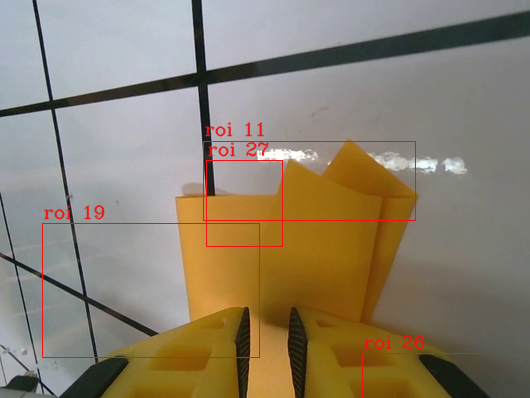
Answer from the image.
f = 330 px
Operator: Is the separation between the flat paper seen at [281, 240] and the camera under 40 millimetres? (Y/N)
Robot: N
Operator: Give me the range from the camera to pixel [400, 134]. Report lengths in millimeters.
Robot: 68
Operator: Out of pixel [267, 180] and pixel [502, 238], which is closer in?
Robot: pixel [502, 238]
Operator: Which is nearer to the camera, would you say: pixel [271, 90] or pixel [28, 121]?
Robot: pixel [271, 90]
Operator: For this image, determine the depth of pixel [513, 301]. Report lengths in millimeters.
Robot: 63
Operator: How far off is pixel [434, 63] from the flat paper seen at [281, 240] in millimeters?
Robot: 53
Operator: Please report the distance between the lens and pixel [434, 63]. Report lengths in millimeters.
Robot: 62
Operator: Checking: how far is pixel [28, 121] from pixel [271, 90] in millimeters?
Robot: 154
